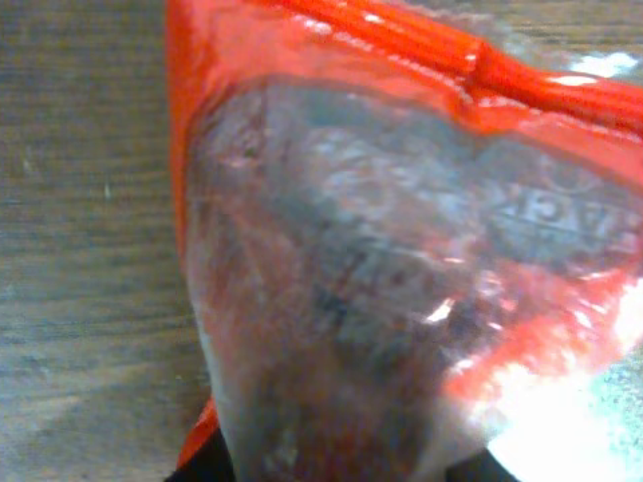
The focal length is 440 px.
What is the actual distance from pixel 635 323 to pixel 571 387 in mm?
25

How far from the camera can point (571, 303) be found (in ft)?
0.37

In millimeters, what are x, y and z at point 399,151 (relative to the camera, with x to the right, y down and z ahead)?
(18, -21, 101)

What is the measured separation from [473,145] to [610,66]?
0.04 metres

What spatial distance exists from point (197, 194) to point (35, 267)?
0.135 feet

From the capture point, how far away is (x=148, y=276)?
105 millimetres

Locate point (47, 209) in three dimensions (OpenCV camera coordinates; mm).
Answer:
(-62, -7, 100)

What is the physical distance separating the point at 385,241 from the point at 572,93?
0.194ft

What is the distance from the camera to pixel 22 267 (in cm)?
10.2

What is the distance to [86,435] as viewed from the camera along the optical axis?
0.11 m

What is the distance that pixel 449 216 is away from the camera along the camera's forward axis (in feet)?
0.34

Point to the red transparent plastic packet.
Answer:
(427, 269)

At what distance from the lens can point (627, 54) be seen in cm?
10.8

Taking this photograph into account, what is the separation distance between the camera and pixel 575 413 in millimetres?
122

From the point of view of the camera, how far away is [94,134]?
99mm
